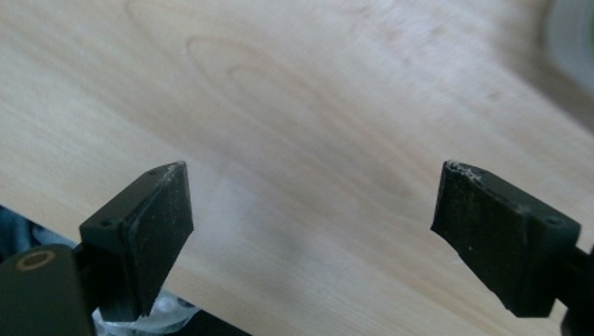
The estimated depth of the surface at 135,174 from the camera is 6.1 inches.
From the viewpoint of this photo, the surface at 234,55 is 5.3 inches away.
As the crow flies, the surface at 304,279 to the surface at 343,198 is 2.1 inches.
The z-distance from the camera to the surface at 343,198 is 6.1 inches.
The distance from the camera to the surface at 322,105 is 5.5 inches.
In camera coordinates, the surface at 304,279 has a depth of 6.7 inches.
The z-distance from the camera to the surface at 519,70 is 5.2 inches.
